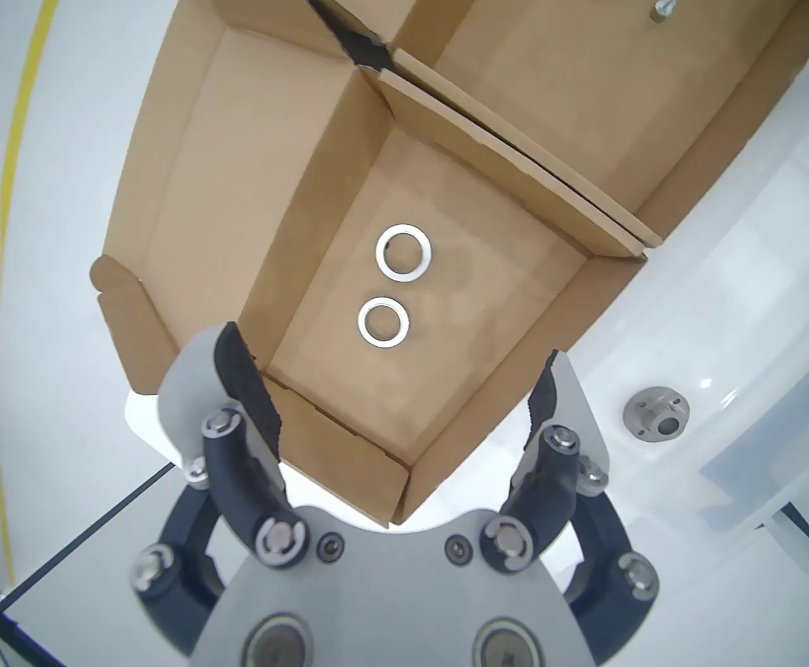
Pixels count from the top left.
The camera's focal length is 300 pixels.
How wide does the metal flanged bushing seen at (394, 230) measure? I need it in cm. No need to be exact. Reply in plain English.
=> About 5 cm across.
how far away is the metal flanged bushing seen at (394, 230) from the camera in this shot
I need it in cm. No need to be exact. Reply in plain English.
=> I'd say 26 cm.
